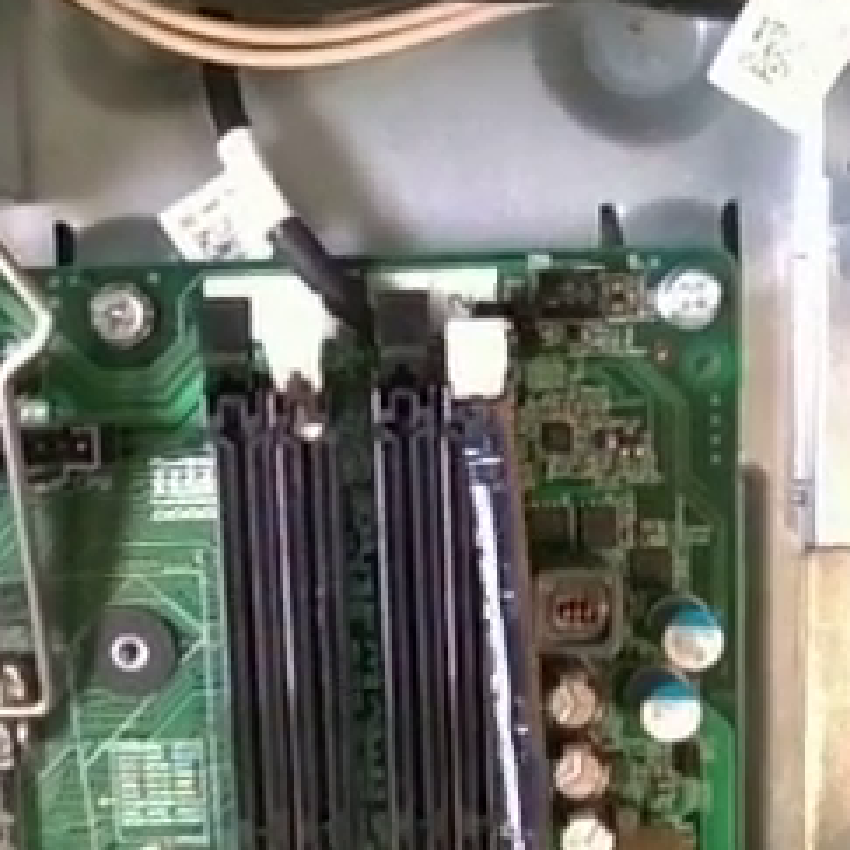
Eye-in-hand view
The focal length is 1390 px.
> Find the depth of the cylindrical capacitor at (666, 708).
About 17.7 cm
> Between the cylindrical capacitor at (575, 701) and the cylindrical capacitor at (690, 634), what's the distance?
About 1.7 cm
